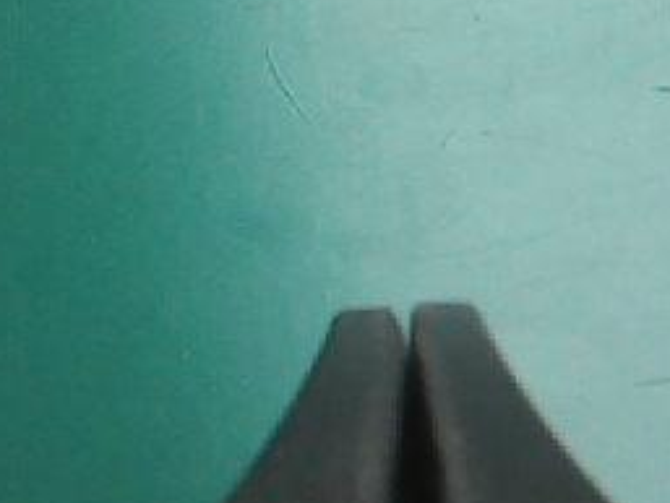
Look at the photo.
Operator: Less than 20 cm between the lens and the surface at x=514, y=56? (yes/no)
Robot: No.
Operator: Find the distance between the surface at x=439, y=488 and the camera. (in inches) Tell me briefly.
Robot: From the viewpoint of this photo, the surface at x=439, y=488 is 3.5 in away.
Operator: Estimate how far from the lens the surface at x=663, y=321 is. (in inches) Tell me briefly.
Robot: The range from the camera to the surface at x=663, y=321 is 10.5 in.
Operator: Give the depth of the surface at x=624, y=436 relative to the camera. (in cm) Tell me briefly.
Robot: The distance between the lens and the surface at x=624, y=436 is 25.9 cm.
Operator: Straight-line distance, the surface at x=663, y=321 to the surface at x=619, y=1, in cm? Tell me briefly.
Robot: Straight-line distance, the surface at x=663, y=321 to the surface at x=619, y=1: 7.6 cm.
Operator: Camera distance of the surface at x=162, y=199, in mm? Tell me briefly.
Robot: The range from the camera to the surface at x=162, y=199 is 281 mm.
